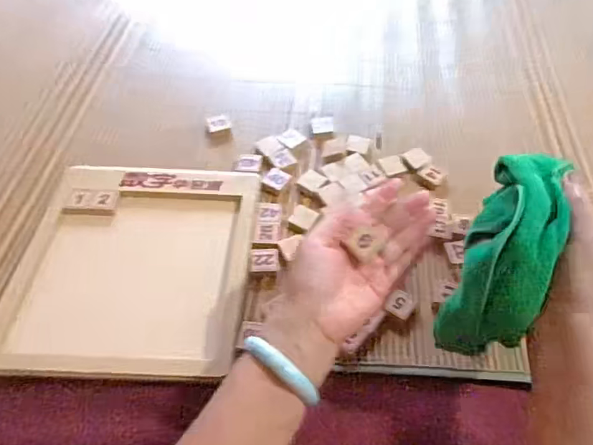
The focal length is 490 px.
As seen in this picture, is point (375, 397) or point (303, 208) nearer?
point (375, 397)

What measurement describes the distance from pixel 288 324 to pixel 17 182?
40.8 centimetres

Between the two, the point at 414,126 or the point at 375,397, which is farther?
the point at 414,126

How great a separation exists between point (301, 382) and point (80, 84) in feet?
1.853

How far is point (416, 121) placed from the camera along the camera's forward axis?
67.9 cm

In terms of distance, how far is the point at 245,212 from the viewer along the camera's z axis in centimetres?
55.8

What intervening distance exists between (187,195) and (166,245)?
7.1 centimetres

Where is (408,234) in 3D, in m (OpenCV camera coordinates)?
(0.103, 0.011, 0.442)

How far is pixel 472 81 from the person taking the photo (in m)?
0.735

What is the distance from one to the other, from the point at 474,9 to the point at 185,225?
66.1cm

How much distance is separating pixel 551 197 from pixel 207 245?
0.343 m

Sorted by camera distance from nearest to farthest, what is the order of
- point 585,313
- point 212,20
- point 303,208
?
point 585,313 → point 303,208 → point 212,20

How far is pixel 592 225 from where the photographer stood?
33.3 cm

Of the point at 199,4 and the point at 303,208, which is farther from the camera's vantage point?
the point at 199,4

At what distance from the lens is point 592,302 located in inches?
12.57

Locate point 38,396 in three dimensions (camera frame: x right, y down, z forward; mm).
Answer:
(-224, 151, 439)

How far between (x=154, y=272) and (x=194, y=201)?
0.100 metres

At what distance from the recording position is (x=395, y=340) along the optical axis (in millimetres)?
471

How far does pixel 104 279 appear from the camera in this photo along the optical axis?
20.34 inches

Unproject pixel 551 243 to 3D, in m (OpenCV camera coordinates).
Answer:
(0.178, 0.015, 0.329)

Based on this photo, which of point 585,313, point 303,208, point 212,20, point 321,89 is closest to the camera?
point 585,313

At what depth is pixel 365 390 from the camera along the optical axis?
454mm

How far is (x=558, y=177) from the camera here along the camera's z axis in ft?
1.194
